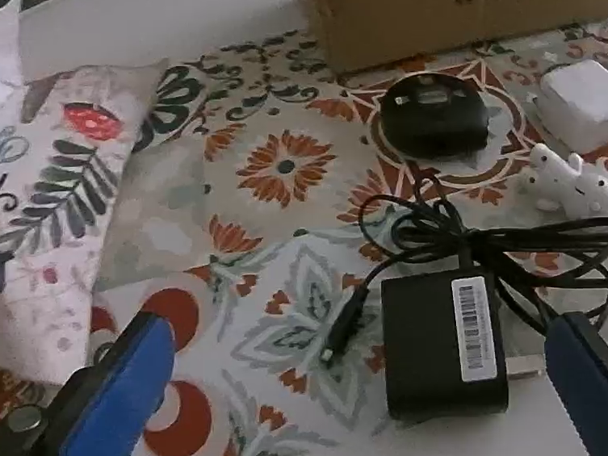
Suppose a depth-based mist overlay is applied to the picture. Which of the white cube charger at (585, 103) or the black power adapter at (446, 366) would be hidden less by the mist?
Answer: The black power adapter.
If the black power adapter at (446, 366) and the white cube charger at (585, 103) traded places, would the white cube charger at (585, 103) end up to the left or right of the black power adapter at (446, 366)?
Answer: Left.
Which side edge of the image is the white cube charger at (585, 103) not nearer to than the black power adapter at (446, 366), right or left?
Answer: Left.
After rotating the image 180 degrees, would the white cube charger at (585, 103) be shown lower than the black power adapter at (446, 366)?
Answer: Yes.
